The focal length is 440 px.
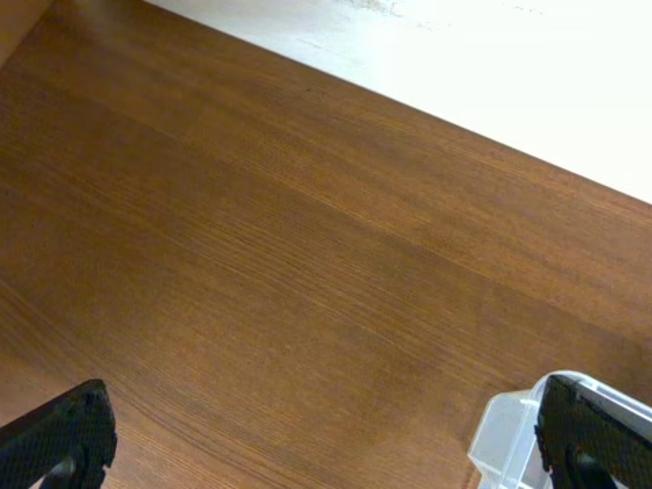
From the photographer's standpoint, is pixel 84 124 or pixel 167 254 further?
pixel 84 124

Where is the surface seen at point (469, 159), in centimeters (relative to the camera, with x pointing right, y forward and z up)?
(15.6, 48.0, 9.3)

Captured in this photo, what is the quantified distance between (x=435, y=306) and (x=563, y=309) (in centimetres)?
12.7

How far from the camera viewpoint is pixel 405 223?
463mm

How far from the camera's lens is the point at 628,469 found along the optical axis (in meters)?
0.07

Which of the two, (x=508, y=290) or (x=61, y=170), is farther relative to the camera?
(x=61, y=170)

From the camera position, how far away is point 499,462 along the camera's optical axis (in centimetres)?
29.4

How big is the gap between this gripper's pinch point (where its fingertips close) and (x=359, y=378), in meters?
0.34

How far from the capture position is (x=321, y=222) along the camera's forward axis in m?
0.47

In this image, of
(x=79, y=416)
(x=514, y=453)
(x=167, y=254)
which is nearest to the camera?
(x=79, y=416)

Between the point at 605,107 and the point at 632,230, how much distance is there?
0.489ft

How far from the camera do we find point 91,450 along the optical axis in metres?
0.09

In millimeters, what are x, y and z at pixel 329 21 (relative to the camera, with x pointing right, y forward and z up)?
(3, 440, 224)

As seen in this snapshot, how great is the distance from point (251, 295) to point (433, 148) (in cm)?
25.2

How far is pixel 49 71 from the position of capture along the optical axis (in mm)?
522

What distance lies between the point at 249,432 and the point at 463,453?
20.0 cm

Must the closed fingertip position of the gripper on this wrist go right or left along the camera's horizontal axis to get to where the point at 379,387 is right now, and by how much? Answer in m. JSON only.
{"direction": "right", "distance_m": 0.051}

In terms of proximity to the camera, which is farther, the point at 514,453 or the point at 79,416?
the point at 514,453

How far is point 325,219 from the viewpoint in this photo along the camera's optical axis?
18.33 inches

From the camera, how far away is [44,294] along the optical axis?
45.1 centimetres

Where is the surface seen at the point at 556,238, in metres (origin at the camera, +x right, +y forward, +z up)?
(0.239, 0.454, 0.006)

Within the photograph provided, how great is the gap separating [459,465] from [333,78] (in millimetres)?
426

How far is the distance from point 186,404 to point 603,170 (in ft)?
1.57

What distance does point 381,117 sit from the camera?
496 mm

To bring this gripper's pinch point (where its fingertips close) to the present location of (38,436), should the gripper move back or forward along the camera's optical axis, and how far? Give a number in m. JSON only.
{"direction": "back", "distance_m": 0.023}

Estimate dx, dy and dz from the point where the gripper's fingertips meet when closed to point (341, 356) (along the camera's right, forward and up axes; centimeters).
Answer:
(1.5, 33.3, -7.5)

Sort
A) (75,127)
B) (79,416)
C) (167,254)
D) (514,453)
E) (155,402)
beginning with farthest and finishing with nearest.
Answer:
(75,127)
(167,254)
(155,402)
(514,453)
(79,416)
